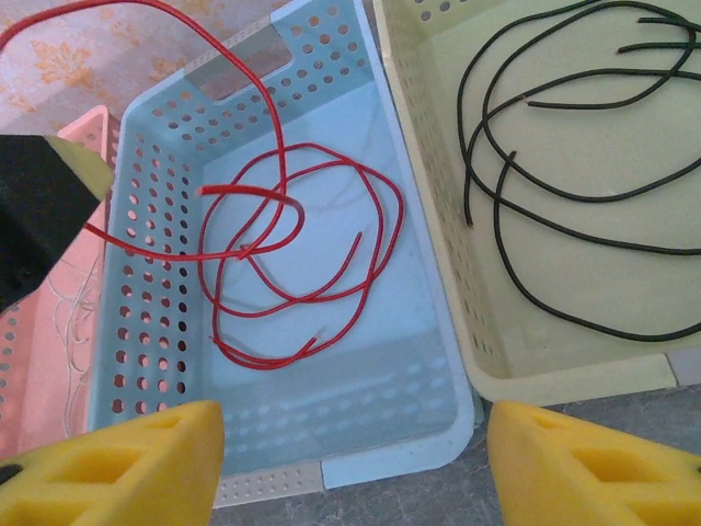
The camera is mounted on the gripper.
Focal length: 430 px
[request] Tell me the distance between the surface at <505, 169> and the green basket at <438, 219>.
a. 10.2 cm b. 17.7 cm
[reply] a.
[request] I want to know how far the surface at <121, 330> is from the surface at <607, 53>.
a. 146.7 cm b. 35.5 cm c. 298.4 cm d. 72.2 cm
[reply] b.
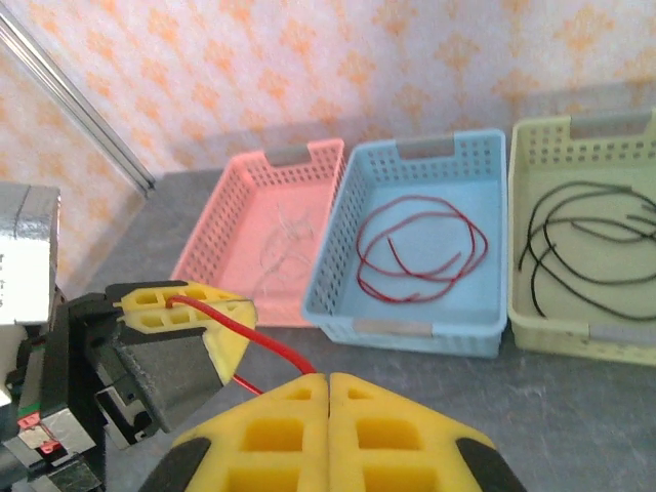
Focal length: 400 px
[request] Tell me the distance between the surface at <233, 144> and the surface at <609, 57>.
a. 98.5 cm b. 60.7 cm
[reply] b.
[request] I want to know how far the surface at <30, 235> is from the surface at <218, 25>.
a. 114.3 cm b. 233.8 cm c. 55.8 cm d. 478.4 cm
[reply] c.
